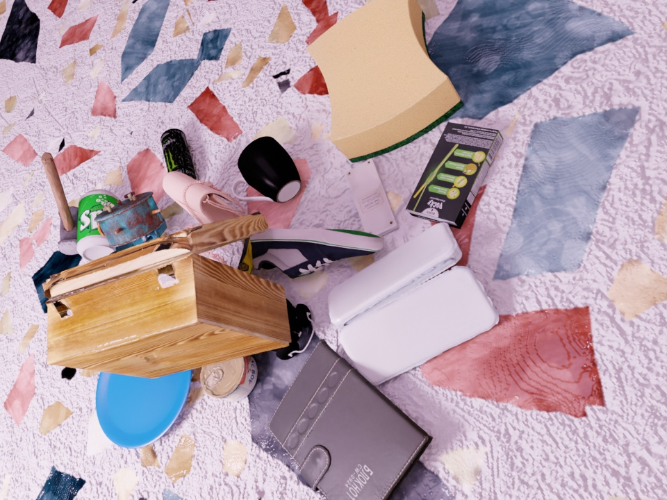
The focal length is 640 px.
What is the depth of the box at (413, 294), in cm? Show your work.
Edges: (341, 344), (472, 271)
Real span: about 20.8 cm
Apparent span = sqrt((472 - 341)^2 + (344 - 271)^2) = 150 px
Distance from the camera = focal length * real span / apparent span = 640 * 20.8 / 150 = 88.7 cm
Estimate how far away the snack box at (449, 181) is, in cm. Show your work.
Edges: (477, 126), (432, 220)
Real span: about 15.2 cm
Apparent span = sqrt((477 - 432)^2 + (220 - 126)^2) = 104 px
Distance from the camera = focal length * real span / apparent span = 640 * 15.2 / 104 = 93.5 cm
